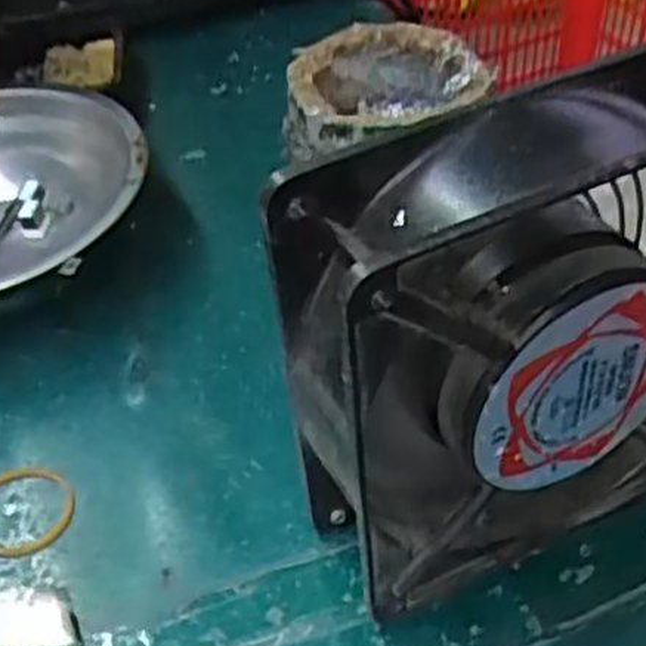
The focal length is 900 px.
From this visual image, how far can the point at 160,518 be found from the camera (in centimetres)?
26.6

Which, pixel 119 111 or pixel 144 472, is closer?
pixel 144 472

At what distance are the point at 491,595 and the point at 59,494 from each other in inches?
5.32

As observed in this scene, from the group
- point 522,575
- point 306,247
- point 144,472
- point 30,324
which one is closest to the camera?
point 306,247

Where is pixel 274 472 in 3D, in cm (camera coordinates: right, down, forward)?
(-1.5, 4.7, 27.7)

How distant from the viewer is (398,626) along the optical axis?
235 mm

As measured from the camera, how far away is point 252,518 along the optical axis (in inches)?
10.48

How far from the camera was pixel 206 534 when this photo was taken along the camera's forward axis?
26.2 cm

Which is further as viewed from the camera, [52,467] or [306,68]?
[306,68]

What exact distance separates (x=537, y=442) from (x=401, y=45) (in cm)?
24.3

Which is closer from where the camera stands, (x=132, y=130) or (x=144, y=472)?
(x=144, y=472)

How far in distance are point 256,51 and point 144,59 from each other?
5.6 centimetres

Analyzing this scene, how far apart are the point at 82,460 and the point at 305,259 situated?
12.9cm

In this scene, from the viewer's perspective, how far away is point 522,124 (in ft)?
0.635

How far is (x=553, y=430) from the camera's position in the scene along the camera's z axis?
0.217 metres

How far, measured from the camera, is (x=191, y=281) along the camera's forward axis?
0.350 metres

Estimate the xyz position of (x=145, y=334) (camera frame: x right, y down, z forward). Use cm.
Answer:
(-6.4, 0.5, 32.4)

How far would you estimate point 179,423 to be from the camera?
29.4cm

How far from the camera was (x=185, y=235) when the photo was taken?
37.0 centimetres

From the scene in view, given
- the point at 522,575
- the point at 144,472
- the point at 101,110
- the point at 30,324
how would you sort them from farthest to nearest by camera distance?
the point at 101,110 → the point at 30,324 → the point at 144,472 → the point at 522,575

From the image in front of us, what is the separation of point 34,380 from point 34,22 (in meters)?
0.213

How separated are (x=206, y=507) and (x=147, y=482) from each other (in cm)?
2.2

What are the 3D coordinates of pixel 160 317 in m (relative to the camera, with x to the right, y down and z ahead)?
(-0.060, -0.002, 0.332)
